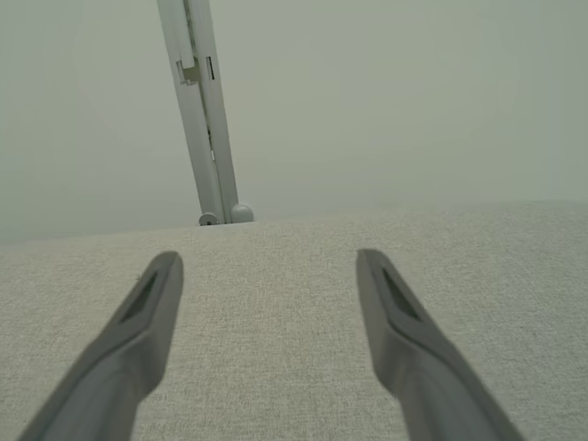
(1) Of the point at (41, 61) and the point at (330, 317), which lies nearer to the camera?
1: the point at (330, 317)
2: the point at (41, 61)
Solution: 1: the point at (330, 317)
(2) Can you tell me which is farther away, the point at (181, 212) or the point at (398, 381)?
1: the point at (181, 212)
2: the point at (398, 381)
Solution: 1: the point at (181, 212)
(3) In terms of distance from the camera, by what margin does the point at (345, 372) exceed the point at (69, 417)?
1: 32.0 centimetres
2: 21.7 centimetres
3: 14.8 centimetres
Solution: 2: 21.7 centimetres
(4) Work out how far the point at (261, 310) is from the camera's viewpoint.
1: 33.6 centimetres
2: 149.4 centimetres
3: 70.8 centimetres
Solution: 1: 33.6 centimetres
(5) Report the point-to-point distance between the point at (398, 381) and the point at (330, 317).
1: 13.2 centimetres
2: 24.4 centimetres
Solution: 2: 24.4 centimetres
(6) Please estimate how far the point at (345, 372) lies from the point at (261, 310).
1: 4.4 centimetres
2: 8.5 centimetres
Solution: 2: 8.5 centimetres
